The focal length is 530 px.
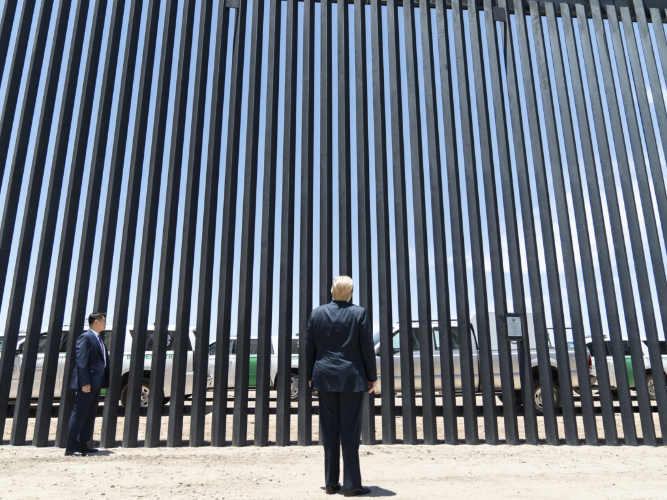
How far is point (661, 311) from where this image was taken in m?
6.26

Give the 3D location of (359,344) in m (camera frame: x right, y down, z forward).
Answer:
(0.18, 0.67, 3.77)

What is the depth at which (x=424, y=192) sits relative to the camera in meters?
6.26

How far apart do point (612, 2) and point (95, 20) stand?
6976mm

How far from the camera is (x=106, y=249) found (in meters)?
5.65

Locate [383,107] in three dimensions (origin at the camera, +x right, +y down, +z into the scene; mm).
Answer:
(609, -1742, 6526)

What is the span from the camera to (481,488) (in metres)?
3.91

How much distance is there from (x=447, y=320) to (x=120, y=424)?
18.3 feet

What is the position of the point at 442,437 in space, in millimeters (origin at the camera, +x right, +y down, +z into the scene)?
(1445, 2497, 7125)

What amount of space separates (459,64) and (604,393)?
4.31 metres

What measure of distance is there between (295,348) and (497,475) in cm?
648

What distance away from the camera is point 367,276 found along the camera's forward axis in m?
5.83

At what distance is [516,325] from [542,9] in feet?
14.8

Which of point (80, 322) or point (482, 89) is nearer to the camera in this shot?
point (80, 322)

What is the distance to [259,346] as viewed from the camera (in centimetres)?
564

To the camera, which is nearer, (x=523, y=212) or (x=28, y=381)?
(x=28, y=381)

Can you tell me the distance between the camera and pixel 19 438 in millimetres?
5298

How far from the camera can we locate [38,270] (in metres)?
5.52

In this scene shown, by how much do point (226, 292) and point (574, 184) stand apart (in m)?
4.33

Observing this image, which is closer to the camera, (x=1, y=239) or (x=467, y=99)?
(x=1, y=239)

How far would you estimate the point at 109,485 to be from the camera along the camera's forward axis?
387cm
